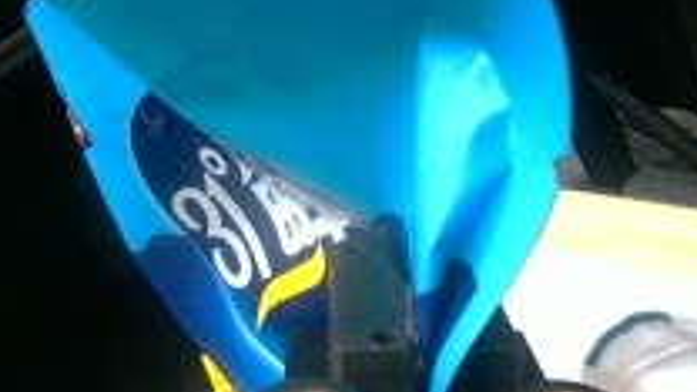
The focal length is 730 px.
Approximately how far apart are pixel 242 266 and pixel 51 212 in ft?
3.821

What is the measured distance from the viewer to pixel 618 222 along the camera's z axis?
0.640 metres

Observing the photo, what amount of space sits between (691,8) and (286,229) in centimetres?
161.0

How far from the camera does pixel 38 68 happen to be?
1.156m

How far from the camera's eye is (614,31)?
1.593m

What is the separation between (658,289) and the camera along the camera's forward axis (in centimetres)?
52.0

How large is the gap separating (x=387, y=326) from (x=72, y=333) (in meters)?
1.277

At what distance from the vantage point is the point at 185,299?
0.464ft

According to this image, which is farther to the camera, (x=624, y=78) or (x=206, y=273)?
(x=624, y=78)

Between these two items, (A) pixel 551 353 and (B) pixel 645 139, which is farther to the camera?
(B) pixel 645 139

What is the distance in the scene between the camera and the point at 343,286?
0.309 feet

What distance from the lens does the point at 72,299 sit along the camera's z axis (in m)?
1.235

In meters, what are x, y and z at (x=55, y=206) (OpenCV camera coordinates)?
(-0.490, 0.017, 1.201)

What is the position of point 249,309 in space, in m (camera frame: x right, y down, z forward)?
(-0.019, 0.022, 0.138)

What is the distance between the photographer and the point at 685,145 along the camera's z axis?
1.579 m

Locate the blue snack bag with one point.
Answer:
(320, 72)

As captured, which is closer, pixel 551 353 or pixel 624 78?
pixel 551 353
